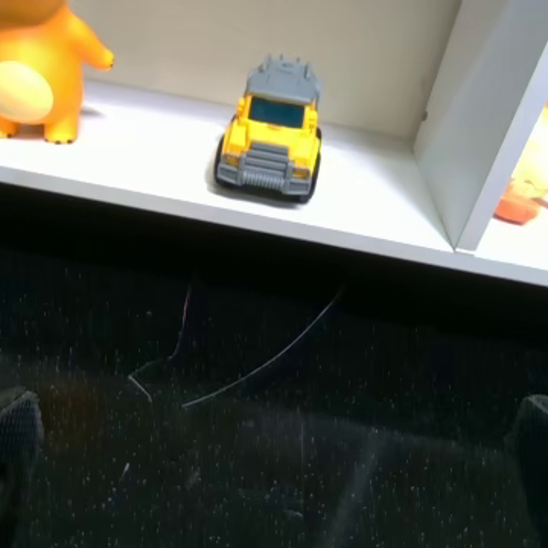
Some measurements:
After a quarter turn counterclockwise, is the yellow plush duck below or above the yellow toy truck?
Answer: above
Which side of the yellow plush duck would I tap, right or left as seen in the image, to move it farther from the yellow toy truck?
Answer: left
